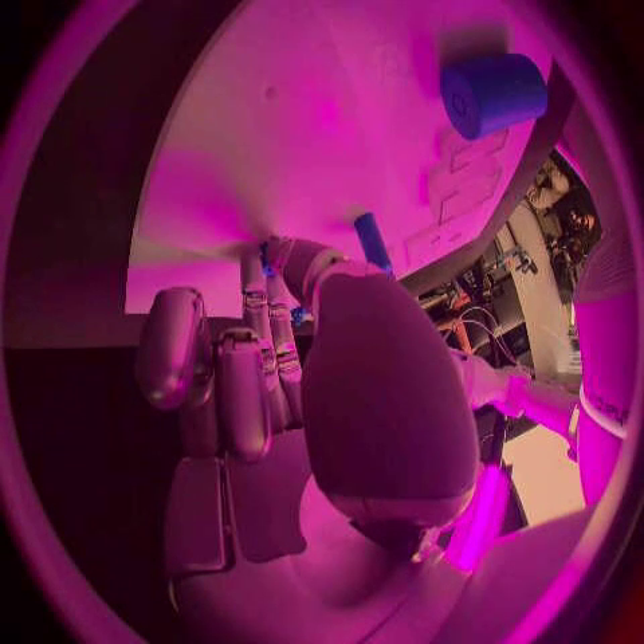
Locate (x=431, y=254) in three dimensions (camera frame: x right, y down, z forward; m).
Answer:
(0.196, -0.093, 0.269)

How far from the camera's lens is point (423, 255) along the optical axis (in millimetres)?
260

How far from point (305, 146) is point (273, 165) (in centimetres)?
1.8

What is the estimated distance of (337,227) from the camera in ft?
0.46

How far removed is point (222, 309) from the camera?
188 millimetres

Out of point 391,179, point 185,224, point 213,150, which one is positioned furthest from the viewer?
point 391,179

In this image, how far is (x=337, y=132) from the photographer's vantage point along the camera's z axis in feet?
0.23

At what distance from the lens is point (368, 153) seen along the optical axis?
8.7 cm

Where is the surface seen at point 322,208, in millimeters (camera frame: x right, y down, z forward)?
(3, -62, 116)

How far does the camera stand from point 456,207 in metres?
0.13

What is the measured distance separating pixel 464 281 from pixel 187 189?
2.711 ft

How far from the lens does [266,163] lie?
0.07m

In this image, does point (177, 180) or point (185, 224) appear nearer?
point (177, 180)

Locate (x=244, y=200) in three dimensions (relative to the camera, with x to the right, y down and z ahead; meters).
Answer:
(-0.040, -0.053, 0.087)

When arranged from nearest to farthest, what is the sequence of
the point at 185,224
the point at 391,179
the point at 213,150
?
the point at 213,150 < the point at 185,224 < the point at 391,179

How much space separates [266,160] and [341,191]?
5.4cm

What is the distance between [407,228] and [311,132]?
148 millimetres

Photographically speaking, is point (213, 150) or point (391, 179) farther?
point (391, 179)

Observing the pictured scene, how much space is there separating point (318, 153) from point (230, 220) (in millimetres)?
59

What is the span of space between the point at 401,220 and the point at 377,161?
0.265ft

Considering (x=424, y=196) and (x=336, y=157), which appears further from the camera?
(x=424, y=196)

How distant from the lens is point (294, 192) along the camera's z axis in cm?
9.6

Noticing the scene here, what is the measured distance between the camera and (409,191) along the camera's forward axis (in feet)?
0.41
